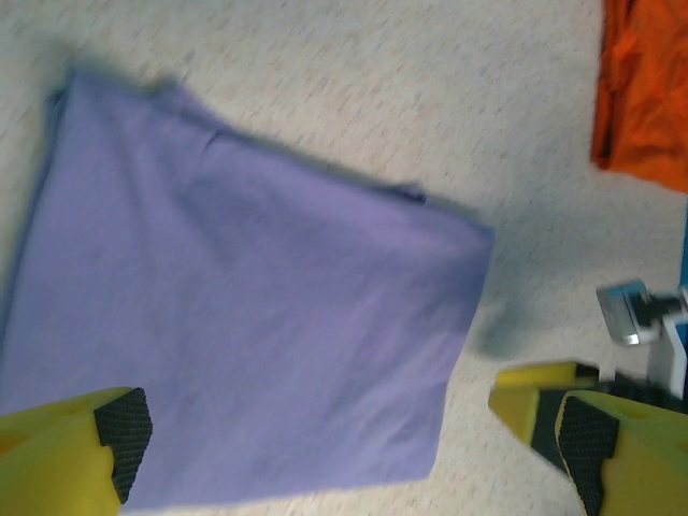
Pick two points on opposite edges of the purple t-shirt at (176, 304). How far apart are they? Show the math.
True size ≈ 31.1 cm
Edge pixels: (15, 260), (447, 380)
Size in the image = sqrt((447 - 15)^2 + (380 - 260)^2) = 448 px
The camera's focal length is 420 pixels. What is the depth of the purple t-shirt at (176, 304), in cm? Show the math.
Depth = focal length * true size / size in the image = 420 * 31.1 / 448 = 29.2 cm
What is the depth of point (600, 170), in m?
0.46
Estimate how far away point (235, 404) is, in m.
0.27
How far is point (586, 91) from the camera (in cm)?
43.7
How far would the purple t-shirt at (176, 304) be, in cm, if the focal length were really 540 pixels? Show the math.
Depth = focal length * true size / size in the image = 540 * 31.1 / 448 = 37.5 cm
